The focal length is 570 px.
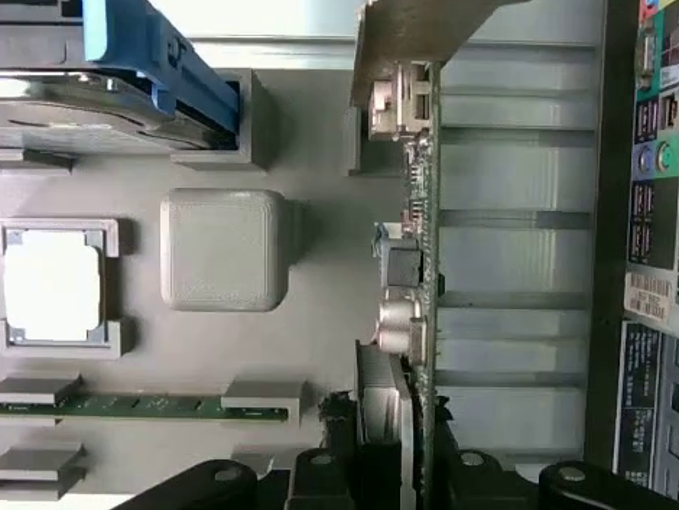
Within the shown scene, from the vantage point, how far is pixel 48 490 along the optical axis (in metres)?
0.261

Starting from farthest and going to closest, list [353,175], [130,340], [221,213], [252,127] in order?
1. [130,340]
2. [353,175]
3. [252,127]
4. [221,213]

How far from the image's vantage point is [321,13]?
0.268 metres

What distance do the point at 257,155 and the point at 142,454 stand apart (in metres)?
0.160

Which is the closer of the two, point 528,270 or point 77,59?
point 77,59

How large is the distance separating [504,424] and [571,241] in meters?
0.096

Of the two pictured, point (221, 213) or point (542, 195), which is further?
point (542, 195)

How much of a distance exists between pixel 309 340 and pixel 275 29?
0.150m

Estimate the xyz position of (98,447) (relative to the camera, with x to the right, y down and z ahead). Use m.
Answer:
(-0.119, 0.095, 0.283)

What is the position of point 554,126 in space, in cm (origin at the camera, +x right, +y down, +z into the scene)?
(10.2, -6.1, 26.8)

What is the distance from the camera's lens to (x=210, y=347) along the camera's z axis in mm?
278

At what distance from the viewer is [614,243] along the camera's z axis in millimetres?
257

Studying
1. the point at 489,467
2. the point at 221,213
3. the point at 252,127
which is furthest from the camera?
the point at 252,127

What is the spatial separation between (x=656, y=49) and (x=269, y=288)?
0.203 metres

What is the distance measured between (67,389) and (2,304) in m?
0.052

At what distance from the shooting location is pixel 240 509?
10.0 centimetres

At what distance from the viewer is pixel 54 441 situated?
28.2 centimetres

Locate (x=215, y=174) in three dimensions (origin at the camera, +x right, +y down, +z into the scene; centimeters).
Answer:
(-5.8, -3.8, 27.0)

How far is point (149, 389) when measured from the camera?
28.0 cm

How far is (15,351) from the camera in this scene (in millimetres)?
267

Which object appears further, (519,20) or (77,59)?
(519,20)

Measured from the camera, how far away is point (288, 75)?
0.267 m

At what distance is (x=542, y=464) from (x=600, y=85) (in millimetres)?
185
